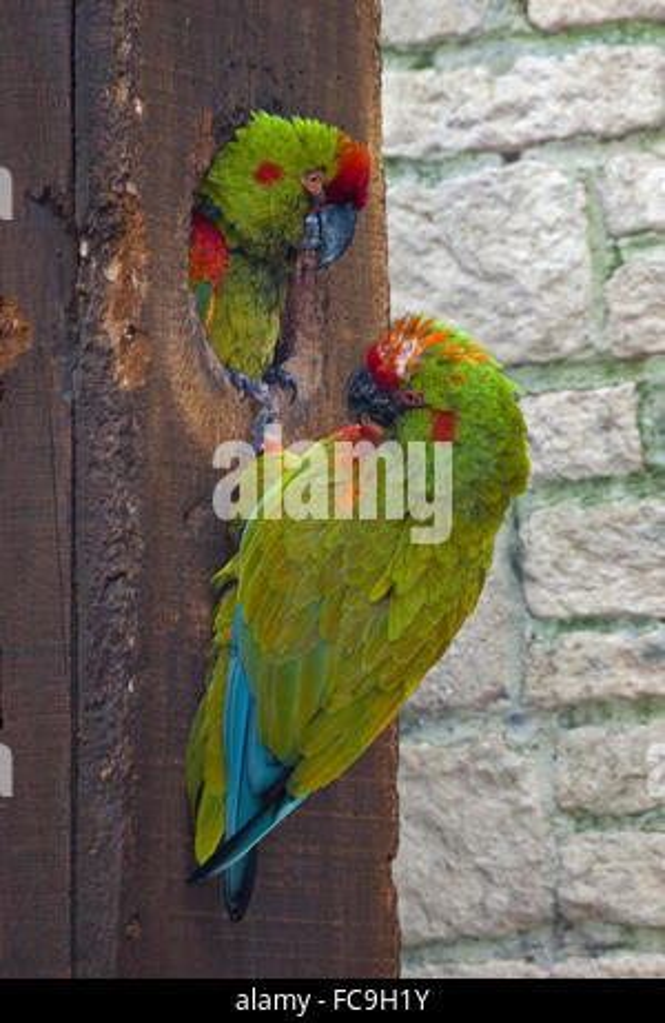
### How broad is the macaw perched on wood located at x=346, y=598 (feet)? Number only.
0.5

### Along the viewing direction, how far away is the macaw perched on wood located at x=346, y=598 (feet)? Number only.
4.5

